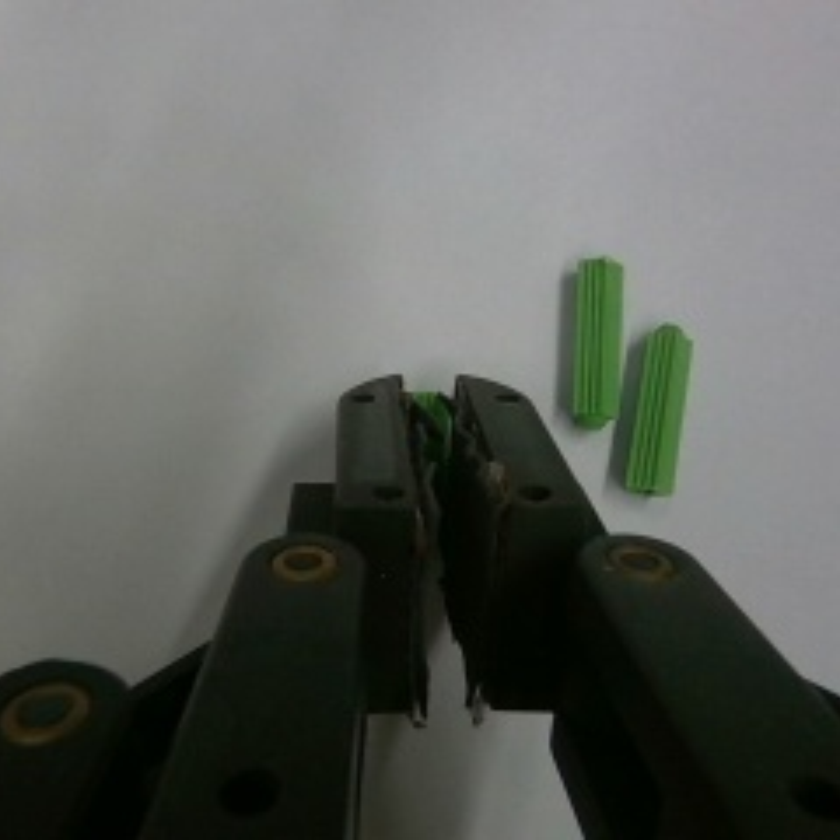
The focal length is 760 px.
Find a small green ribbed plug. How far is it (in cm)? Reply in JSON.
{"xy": [670, 344], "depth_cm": 11.6}
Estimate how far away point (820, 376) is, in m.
0.121
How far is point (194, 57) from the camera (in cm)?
12.5
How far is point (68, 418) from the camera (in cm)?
11.3
